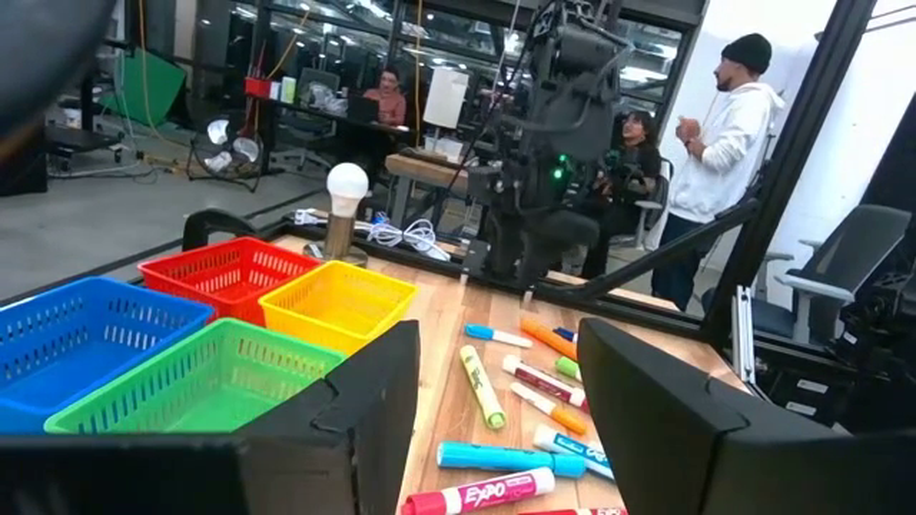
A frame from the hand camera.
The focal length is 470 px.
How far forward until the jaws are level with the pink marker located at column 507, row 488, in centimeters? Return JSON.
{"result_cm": 16.1}
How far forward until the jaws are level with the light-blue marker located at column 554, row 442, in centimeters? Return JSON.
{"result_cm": 22.4}
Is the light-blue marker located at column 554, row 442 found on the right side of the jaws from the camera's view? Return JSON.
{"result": true}
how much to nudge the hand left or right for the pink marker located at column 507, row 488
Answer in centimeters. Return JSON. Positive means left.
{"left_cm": -2.3}
